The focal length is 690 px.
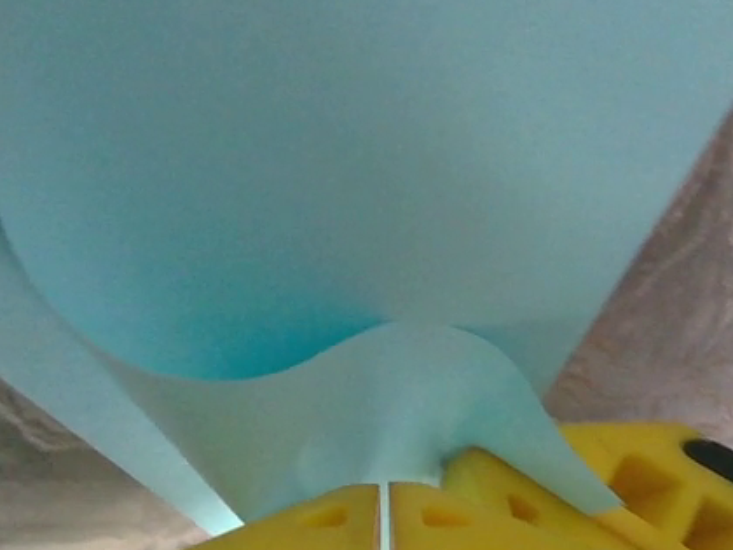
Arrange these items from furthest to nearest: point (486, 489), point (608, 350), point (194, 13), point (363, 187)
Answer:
point (608, 350)
point (486, 489)
point (363, 187)
point (194, 13)

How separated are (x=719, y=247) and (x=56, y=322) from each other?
129 millimetres

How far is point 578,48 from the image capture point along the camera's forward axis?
0.085 m

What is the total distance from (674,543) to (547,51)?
0.230 ft

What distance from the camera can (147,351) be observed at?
2.95 inches

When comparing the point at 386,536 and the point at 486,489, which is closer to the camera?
the point at 386,536

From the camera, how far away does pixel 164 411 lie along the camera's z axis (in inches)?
3.18

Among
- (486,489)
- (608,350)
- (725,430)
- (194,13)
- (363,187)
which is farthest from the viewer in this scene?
(725,430)

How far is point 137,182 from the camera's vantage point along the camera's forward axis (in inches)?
2.51

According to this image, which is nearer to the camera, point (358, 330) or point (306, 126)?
point (306, 126)

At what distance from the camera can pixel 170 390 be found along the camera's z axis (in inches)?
3.13

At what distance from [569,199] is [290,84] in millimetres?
53

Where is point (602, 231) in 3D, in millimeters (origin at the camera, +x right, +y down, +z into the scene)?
(39, -7, 112)

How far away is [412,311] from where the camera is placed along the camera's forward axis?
0.097 metres

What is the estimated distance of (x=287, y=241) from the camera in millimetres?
77

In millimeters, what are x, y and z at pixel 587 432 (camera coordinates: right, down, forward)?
(37, 26, 114)

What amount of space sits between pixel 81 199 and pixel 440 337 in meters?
0.058

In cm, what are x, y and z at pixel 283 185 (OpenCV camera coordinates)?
(-0.9, -0.9, 7.3)

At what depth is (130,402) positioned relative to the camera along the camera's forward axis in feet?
0.254

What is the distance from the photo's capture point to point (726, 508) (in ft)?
0.349

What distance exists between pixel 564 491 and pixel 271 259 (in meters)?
0.059

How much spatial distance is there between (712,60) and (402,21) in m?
0.060

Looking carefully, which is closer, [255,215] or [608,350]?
[255,215]
